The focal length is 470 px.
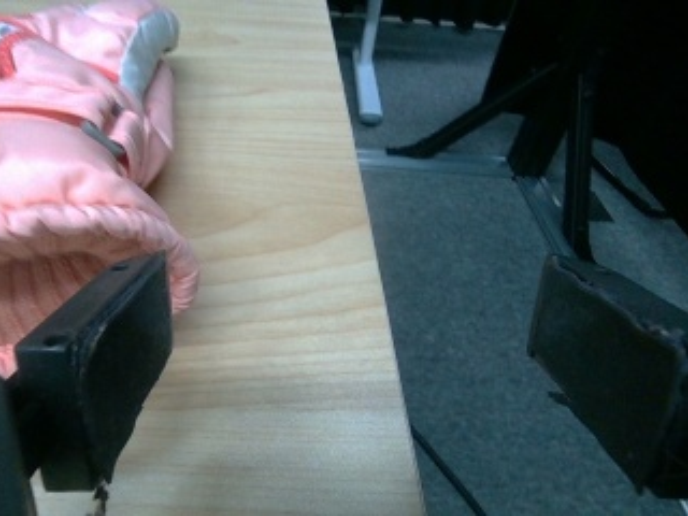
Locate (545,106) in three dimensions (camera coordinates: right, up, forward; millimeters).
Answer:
(475, 361, 1151)

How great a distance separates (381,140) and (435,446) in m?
0.85

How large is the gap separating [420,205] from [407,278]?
24.4 centimetres

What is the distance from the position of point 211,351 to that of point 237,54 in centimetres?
20.5

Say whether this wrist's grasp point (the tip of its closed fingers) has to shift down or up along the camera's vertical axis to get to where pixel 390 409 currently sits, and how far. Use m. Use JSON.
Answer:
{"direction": "down", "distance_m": 0.036}

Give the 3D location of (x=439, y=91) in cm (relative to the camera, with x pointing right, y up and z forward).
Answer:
(31.4, 55.3, 157.8)

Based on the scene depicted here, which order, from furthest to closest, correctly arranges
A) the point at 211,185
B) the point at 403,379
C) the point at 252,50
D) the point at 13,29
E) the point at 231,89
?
1. the point at 403,379
2. the point at 252,50
3. the point at 231,89
4. the point at 211,185
5. the point at 13,29

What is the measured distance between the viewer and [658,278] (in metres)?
1.08

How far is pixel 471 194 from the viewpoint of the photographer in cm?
119.9

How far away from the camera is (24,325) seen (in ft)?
0.38

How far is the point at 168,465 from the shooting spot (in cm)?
11.3

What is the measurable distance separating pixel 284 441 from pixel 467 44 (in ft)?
6.80

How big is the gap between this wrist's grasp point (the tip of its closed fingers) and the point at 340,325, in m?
0.04

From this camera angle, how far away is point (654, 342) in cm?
6.9

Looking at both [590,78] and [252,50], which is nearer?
[252,50]

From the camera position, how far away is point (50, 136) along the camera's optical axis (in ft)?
0.34

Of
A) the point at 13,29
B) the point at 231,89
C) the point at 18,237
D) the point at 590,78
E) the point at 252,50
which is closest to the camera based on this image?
the point at 18,237

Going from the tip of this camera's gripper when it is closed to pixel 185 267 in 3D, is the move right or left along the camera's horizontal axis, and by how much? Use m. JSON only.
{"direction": "left", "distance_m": 0.038}

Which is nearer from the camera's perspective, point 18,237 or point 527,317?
point 18,237

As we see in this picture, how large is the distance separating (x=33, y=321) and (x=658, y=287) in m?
1.21

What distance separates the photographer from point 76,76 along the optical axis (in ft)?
0.43

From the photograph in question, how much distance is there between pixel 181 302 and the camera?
118 millimetres

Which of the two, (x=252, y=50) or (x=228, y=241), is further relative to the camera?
(x=252, y=50)

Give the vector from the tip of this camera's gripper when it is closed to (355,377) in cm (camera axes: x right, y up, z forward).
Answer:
(0.4, -2.8, 2.5)

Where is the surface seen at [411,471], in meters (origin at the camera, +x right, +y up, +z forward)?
(0.017, -0.054, 0.121)

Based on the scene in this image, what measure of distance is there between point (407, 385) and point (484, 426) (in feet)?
0.44

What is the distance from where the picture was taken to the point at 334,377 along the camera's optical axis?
0.14 metres
